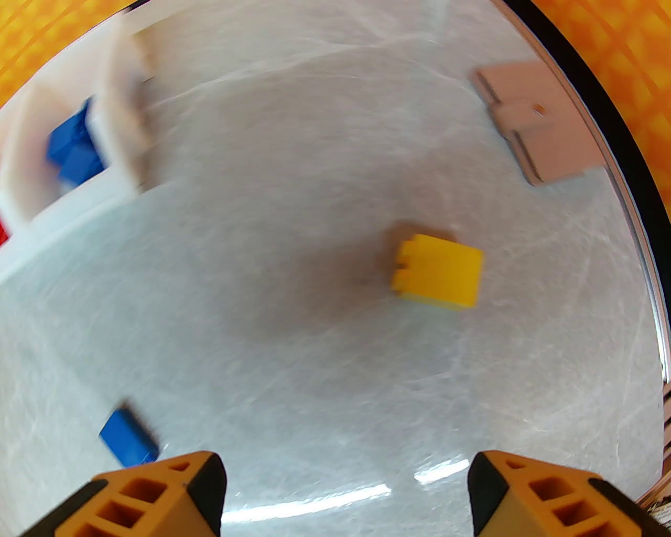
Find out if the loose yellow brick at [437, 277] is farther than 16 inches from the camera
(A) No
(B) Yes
A
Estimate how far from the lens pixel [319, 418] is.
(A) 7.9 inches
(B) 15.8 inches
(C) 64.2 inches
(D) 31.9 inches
A
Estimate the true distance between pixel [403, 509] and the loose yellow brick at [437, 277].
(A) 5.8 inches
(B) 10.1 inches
A
